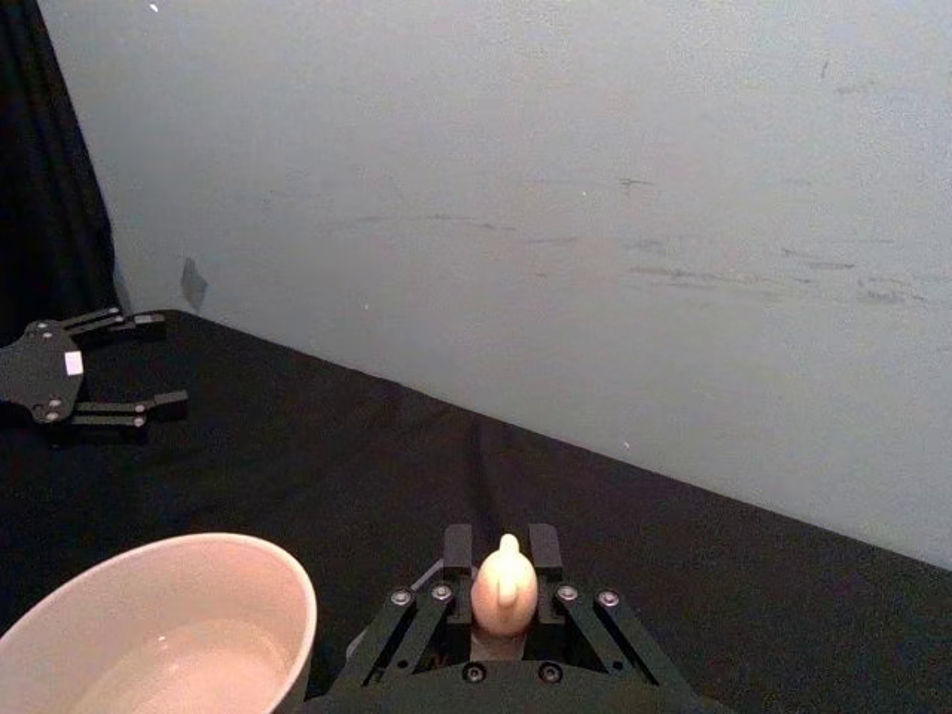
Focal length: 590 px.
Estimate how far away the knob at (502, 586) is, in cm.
13.8
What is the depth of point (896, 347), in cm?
34.5
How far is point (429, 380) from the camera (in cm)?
59.0
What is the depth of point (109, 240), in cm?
89.6
